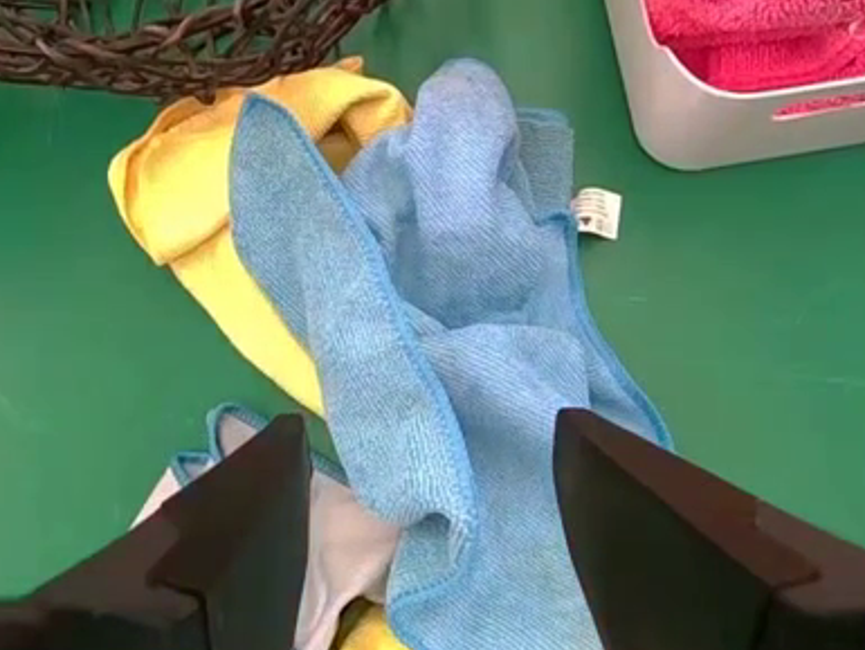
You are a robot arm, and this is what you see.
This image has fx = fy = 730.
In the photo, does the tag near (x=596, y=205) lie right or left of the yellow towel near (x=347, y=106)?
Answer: right
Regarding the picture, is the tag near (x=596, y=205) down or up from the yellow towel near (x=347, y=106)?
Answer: down
